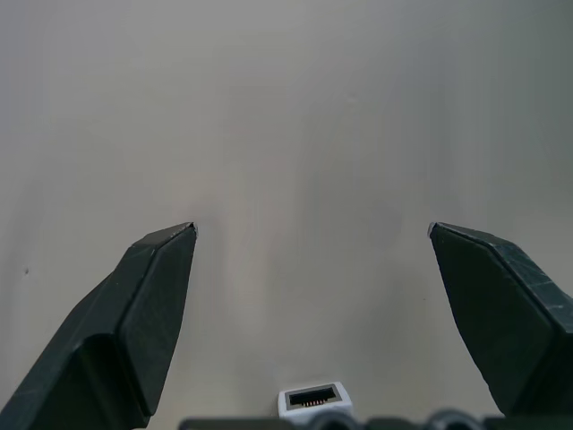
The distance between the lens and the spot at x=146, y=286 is sixty-eight millimetres.
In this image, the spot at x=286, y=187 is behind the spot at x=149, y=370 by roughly forty-nine millimetres.
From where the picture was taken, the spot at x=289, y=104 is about one hundred eighteen millimetres away.
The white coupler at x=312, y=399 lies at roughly one hundred eight millimetres from the camera.
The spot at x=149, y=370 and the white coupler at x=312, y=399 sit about fifty-nine millimetres from each other.
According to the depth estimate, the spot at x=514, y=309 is sixty-eight millimetres from the camera.
